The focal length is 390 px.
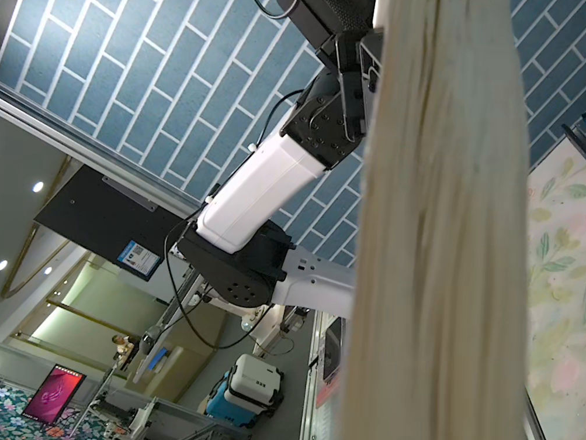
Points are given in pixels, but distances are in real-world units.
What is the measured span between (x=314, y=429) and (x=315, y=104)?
0.786 metres

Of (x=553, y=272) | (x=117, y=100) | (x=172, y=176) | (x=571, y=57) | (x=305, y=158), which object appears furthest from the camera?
(x=172, y=176)

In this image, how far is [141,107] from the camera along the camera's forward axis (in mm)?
794

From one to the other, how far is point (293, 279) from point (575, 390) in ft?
1.191

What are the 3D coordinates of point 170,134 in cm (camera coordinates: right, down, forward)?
(-20.8, -14.7, 81.2)

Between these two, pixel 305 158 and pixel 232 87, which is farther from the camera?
pixel 232 87

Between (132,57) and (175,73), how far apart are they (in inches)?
2.59

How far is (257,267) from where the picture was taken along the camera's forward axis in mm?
475

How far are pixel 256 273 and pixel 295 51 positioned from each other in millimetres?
394

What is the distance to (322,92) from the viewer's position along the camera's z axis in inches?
12.59

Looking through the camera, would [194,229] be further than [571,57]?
No

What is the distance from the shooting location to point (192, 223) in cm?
45.6

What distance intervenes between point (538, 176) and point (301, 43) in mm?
479

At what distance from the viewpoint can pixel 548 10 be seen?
57.7cm

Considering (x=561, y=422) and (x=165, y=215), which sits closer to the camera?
(x=561, y=422)

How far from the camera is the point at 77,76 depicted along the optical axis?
784 millimetres

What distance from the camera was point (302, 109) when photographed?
0.328 m

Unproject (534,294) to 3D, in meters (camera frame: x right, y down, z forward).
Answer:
(0.363, 0.107, 0.531)

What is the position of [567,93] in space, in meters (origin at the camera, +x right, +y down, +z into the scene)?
(0.514, -0.224, 0.635)

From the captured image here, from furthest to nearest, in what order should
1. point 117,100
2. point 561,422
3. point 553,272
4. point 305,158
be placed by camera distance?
1. point 117,100
2. point 553,272
3. point 561,422
4. point 305,158

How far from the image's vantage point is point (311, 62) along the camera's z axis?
697mm

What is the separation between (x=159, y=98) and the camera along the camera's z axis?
0.780m

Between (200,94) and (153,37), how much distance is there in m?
0.103
